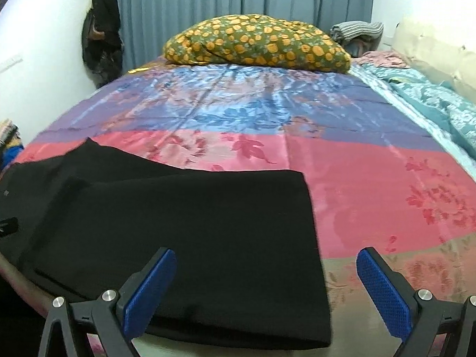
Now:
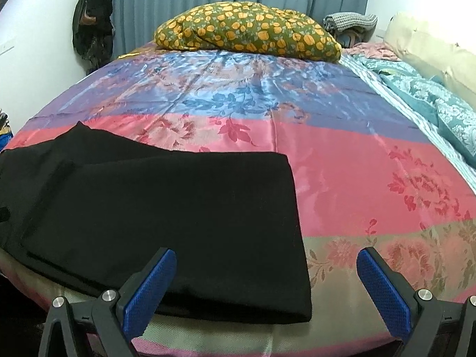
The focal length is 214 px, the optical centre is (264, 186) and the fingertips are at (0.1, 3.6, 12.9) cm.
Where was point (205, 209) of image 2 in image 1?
[220, 231]
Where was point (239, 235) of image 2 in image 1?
[255, 258]
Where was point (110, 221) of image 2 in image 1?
[120, 242]
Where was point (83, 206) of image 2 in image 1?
[92, 226]
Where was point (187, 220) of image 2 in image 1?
[201, 243]
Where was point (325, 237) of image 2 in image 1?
[345, 258]
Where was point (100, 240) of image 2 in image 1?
[110, 260]
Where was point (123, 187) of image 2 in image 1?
[134, 207]
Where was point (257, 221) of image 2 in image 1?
[274, 243]
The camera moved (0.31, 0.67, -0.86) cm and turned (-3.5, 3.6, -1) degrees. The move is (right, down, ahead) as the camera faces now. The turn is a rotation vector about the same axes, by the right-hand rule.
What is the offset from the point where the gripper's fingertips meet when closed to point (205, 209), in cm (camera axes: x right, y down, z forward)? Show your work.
Same point in image 1: (220, 231)
Lens distortion: small
Corrected for the turn = (220, 231) rotated by (3.5, -3.6, 1) degrees = (206, 217)
Parallax in y = 217 - 209 = 8 px, too small to triangulate
Estimated depth: about 18.6 cm
Right of the camera: about -5.3 cm
Down from the camera: about 2.0 cm
Offset = (right, down, depth) - fingertips = (-5.3, 2.0, 18.6) - (0.1, 3.6, 12.9) = (-5.4, -1.6, 5.7) cm
If I closed now, would that point be between the fingertips? no
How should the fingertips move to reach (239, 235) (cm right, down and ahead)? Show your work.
Same point in image 1: (255, 258)
Lens distortion: too large to triangulate
Estimated depth: about 17.2 cm
Right of the camera = (x - centre x) * depth / focal length = (239 - 264) * 17.2 / 214 = -2.0 cm
Down from the camera = (y - centre y) * depth / focal length = (235 - 186) * 17.2 / 214 = 3.9 cm
Offset = (right, down, depth) - fingertips = (-2.0, 3.9, 17.2) - (0.1, 3.6, 12.9) = (-2.1, 0.3, 4.3) cm
If I closed now, would that point be between the fingertips? no
